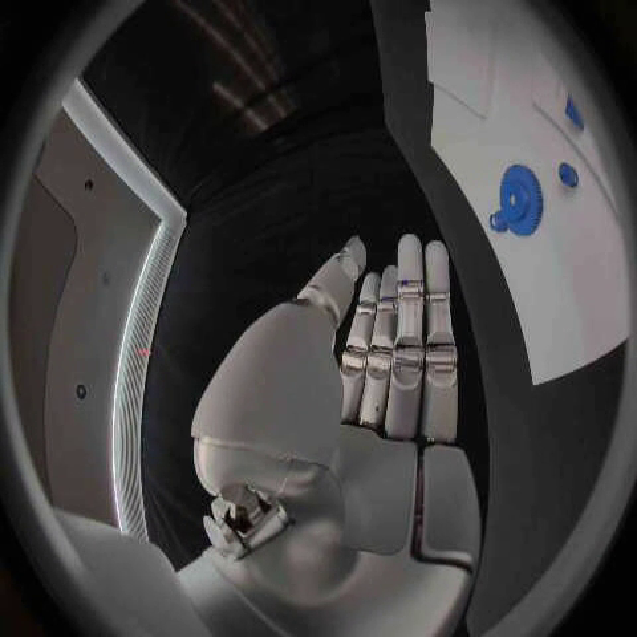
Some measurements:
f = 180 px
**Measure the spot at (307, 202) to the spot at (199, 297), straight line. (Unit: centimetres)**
about 79.2 centimetres

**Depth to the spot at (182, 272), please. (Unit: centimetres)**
about 115.5 centimetres

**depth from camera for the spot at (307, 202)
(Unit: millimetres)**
about 837 millimetres

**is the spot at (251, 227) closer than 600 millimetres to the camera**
no

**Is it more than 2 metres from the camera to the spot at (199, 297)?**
no

